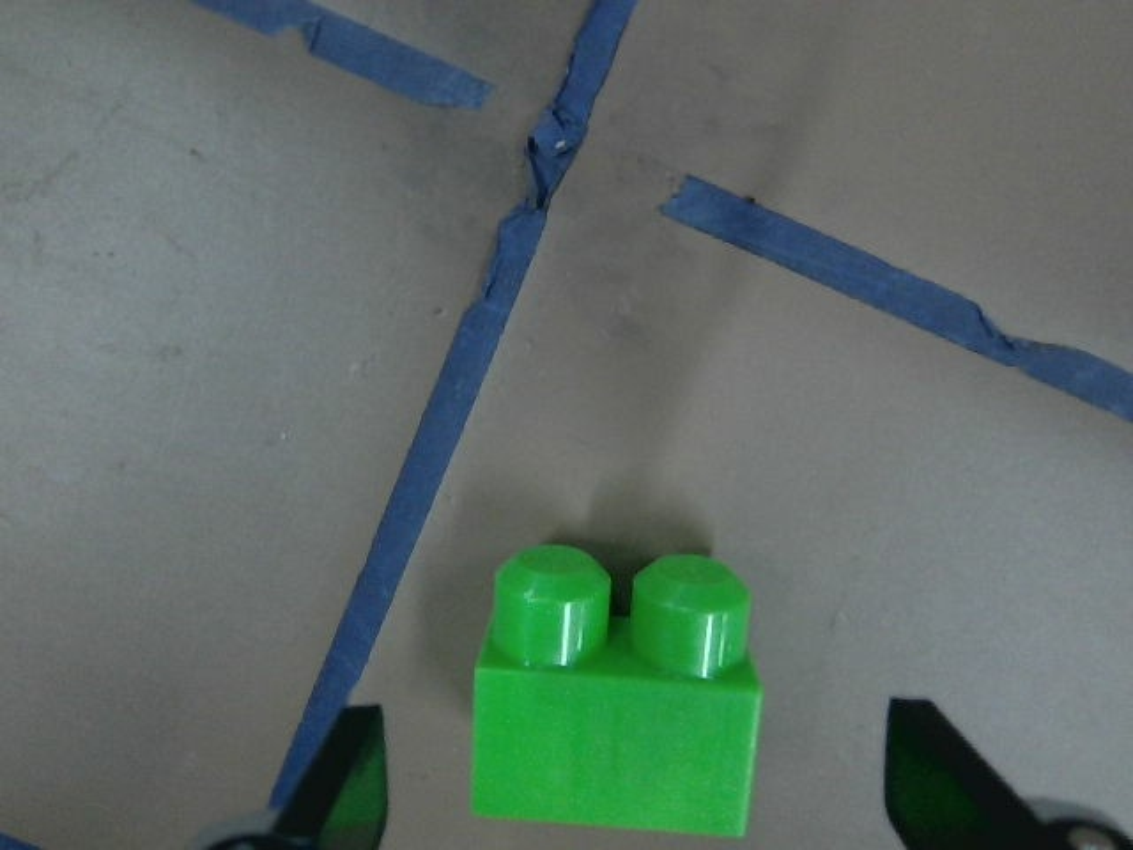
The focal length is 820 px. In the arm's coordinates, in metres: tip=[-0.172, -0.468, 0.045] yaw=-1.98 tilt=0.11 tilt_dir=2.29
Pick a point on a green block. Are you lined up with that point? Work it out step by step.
Green block: at (615, 721)
Going straight down, the gripper lands at: (630, 678)
Gap right in the image ≈ -0.003 m
Gap up in the image ≈ -0.010 m
Image right, in the arm's axes = (cos(yaw), sin(yaw)) = (cos(-1.98), sin(-1.98)) = (-0.398, -0.917)
Image up, in the arm's axes = (-sin(yaw), cos(yaw)) = (0.917, -0.398)
Move = gap right × image right + gap up × image up = -0.003 × (-0.398, -0.917) + (-0.010) × (0.917, -0.398) = (-0.008, 0.007) m
New position = tip + move = (-0.172, -0.468) + (-0.008, 0.007) = (-0.180, -0.461) m
Distance to move = √((-0.008)² + 0.007²) = 0.011 m
Lined up (within 0.02 m)? 0.011 < 0.02, so yes
